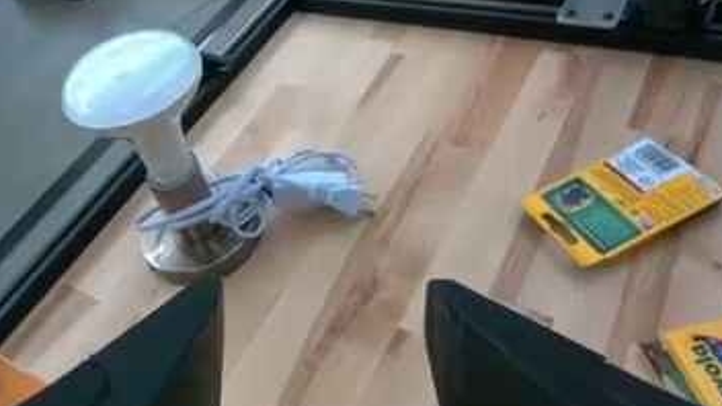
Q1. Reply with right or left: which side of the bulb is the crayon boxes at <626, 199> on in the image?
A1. right

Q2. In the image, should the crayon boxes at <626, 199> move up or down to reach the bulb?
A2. up

